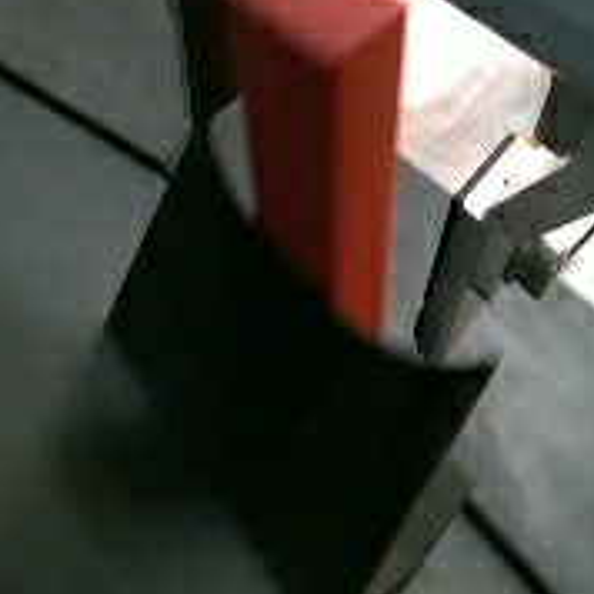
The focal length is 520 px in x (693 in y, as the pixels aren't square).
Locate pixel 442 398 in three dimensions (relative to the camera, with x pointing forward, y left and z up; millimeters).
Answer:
(135, -37, -20)

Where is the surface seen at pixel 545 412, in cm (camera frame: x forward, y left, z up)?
(37.9, -17.8, -6.2)

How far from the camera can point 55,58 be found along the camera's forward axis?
40.4cm

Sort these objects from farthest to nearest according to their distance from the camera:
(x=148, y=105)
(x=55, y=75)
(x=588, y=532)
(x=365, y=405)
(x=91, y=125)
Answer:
(x=148, y=105), (x=91, y=125), (x=55, y=75), (x=588, y=532), (x=365, y=405)

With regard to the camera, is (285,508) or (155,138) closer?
(285,508)

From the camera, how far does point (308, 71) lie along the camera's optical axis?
115 millimetres

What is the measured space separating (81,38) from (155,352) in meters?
0.33

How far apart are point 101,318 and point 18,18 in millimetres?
275

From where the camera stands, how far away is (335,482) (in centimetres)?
14.6

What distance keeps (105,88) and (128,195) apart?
119 mm

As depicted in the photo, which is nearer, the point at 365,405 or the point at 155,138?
the point at 365,405

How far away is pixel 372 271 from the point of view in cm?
16.5

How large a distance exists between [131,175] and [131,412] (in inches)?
11.53

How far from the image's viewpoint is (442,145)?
0.60 metres

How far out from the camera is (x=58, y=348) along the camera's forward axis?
0.16 metres

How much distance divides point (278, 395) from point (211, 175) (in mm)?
63

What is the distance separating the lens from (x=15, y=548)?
100 mm

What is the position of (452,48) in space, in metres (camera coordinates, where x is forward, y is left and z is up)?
(0.618, -0.181, 0.219)

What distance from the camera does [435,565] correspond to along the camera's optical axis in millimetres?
239

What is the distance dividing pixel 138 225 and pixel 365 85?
0.24m

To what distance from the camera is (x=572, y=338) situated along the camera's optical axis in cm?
41.8

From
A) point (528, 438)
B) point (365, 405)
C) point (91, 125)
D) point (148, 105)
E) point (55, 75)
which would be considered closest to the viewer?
point (365, 405)

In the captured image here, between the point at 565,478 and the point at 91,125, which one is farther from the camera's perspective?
the point at 91,125
